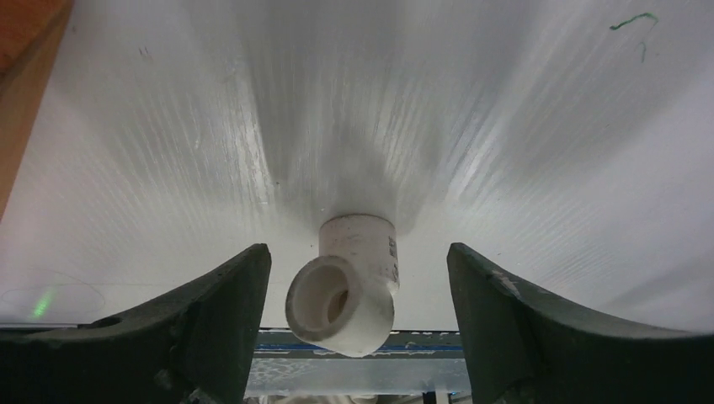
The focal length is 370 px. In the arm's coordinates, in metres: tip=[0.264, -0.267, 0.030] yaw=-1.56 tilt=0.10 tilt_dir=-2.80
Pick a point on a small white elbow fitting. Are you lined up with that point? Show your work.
Small white elbow fitting: at (343, 289)
Spot straight below the gripper: (358, 248)
Error right in the picture ≈ -0.006 m
Error up in the picture ≈ 0.000 m
Picture right, in the arm's axes = (cos(yaw), sin(yaw)) = (cos(-1.56), sin(-1.56)) = (0.011, -1.000)
Picture up, in the arm's axes = (-sin(yaw), cos(yaw)) = (1.000, 0.011)
Move = error right × picture right + error up × picture up = -0.006 × (0.011, -1.000) + 0.000 × (1.000, 0.011) = (0.000, 0.006) m
Goal = tip + move = (0.264, -0.267) + (0.000, 0.006) = (0.264, -0.261) m
Length of the move = √(0.000² + 0.006²) = 0.006 m
Lined up (within 0.02 m)? 0.006 < 0.02, so yes
